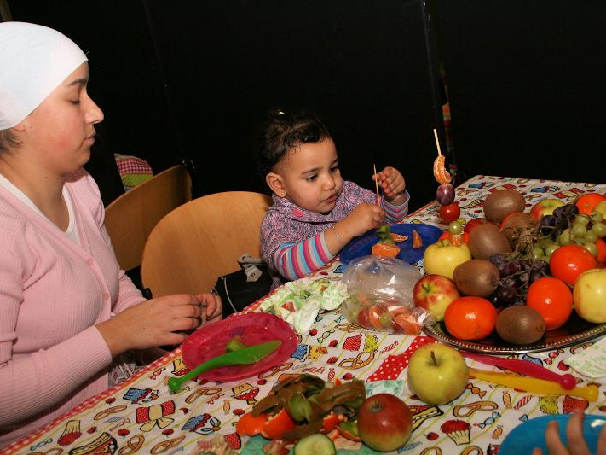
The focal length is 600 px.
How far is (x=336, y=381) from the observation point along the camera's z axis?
1177 mm

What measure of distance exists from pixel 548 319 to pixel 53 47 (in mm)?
1317

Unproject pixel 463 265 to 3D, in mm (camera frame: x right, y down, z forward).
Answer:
(350, 84, 1320)

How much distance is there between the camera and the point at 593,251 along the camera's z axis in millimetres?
1332

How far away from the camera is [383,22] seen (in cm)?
312

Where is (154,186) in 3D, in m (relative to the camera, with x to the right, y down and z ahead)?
(-0.62, -0.17, 2.50)

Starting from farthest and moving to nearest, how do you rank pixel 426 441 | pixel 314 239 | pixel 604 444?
pixel 314 239
pixel 426 441
pixel 604 444

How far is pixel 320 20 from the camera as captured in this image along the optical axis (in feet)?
11.1

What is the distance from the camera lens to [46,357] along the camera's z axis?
1.37 m

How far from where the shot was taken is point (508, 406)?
1.05 meters

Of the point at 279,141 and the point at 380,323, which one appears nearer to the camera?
the point at 380,323

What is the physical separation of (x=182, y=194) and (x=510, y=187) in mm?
1486

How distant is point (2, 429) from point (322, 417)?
0.85 meters

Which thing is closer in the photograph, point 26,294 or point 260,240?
point 26,294

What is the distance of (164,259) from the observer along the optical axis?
6.95 feet

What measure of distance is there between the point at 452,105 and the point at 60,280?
2.32m

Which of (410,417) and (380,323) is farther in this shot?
(380,323)

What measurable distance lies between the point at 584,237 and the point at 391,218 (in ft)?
3.16

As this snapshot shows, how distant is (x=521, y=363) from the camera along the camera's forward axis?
1.13m

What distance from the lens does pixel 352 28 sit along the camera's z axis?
3.27 m

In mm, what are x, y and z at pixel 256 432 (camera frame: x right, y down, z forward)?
(-83, 368, 1081)

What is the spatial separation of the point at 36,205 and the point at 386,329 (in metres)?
0.95

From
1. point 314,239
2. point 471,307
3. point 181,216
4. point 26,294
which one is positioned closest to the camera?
point 471,307
